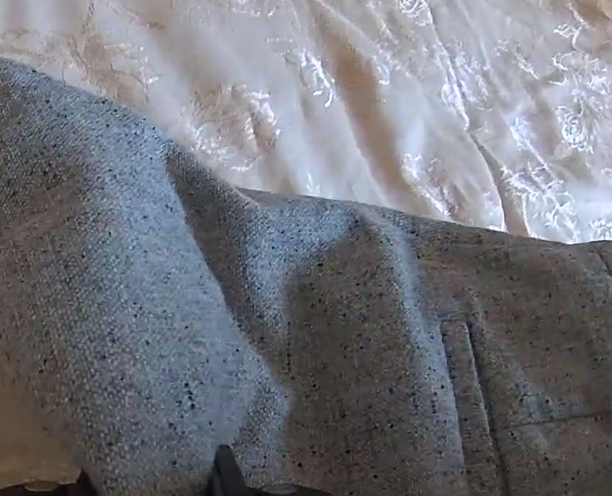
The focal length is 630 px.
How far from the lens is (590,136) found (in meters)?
0.58

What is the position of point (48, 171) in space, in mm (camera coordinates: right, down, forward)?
(-66, -21, 154)

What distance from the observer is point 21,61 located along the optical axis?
30.9cm

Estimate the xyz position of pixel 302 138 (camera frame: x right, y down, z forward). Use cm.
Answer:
(-0.1, -6.5, 36.8)

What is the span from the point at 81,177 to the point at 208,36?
0.26 m

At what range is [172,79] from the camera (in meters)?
0.35

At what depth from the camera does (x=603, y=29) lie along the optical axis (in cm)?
78.8

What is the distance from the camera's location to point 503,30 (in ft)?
2.02

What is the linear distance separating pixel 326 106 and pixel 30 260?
28.2 cm

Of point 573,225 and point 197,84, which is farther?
point 573,225

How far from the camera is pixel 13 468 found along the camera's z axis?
0.656ft

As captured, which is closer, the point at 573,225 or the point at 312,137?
the point at 312,137

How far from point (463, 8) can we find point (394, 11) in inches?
4.73

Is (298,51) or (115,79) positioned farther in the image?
(298,51)

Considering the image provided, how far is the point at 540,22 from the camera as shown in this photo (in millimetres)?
689

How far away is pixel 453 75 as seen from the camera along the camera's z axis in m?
0.51

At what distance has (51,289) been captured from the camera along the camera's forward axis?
0.14m

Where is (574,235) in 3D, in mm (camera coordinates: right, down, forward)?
(213, -14, 466)

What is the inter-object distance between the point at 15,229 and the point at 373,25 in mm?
408

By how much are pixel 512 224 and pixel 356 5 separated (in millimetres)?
219
